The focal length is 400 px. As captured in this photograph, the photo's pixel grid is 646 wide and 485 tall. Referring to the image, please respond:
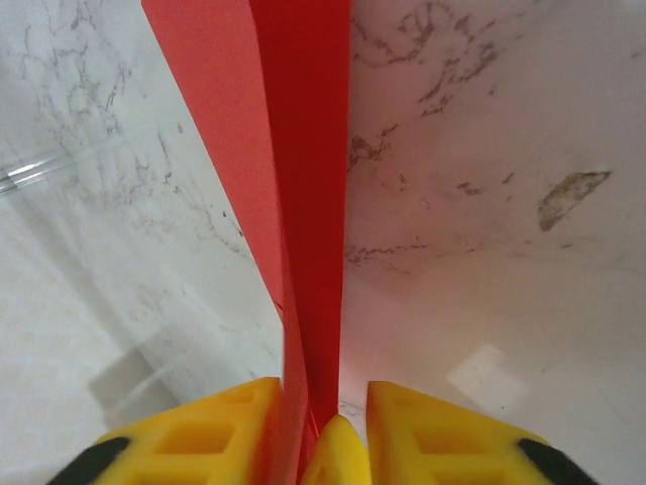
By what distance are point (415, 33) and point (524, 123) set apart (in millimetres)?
24

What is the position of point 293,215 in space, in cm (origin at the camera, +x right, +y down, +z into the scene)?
(-0.7, -0.7, 8.8)

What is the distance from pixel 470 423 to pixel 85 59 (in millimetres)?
201

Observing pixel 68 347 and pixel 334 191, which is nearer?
pixel 334 191

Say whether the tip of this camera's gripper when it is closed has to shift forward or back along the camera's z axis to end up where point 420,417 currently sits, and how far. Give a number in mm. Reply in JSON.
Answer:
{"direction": "back", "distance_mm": 22}

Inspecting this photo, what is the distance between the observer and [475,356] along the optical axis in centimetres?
10.1

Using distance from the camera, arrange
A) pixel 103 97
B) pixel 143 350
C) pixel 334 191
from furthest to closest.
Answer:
1. pixel 143 350
2. pixel 103 97
3. pixel 334 191

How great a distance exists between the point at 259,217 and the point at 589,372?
0.10 m

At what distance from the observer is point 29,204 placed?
0.64 m

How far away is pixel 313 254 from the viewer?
0.305ft

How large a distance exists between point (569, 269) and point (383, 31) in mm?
55

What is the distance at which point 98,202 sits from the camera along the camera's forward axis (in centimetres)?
29.6

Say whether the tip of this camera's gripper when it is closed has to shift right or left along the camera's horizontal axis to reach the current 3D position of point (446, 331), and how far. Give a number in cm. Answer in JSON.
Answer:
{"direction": "right", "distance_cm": 3.2}

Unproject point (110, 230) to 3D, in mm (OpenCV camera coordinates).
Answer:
(-171, -12, 318)

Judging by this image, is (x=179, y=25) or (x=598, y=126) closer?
(x=598, y=126)

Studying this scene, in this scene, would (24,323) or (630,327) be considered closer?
(630,327)

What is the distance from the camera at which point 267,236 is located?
13.9cm

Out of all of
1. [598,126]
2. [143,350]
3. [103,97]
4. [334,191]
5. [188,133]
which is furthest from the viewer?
[143,350]

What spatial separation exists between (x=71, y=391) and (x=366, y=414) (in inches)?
28.01

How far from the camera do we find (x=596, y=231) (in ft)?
0.21

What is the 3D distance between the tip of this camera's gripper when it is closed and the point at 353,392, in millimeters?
74

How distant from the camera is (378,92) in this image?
80mm

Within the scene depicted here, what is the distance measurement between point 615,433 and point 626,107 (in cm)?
6.9

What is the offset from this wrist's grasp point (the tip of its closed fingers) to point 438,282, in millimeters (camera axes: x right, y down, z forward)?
(27, -27, 3)

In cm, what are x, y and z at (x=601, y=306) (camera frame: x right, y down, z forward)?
(5.0, 1.1, 7.1)

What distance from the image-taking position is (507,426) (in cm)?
6.8

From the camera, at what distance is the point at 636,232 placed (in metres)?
0.06
